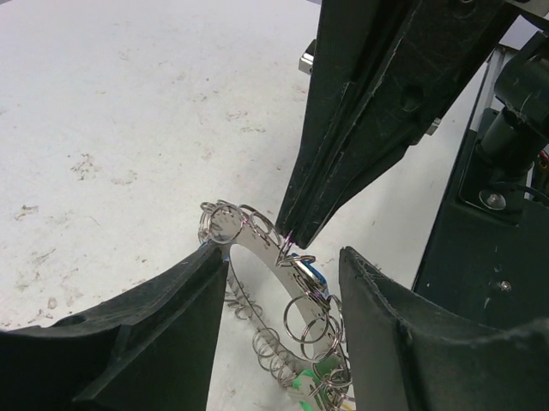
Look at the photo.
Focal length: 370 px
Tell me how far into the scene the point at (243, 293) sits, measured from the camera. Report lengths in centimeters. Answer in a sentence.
Seen from the camera, the point at (243, 293) lies at a depth of 31.4cm.
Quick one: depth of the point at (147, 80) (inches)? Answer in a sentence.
From where the picture was taken, the point at (147, 80) is about 19.7in away.
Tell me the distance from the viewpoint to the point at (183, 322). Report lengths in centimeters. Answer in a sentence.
The range from the camera to the point at (183, 322) is 9.8cm.
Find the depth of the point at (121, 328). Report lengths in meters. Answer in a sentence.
The point at (121, 328) sits 0.068m from the camera.
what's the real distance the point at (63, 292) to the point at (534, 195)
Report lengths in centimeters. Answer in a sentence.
Going straight from the point at (63, 292) to the point at (534, 195) covers 48.2cm.
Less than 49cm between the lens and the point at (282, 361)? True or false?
True.
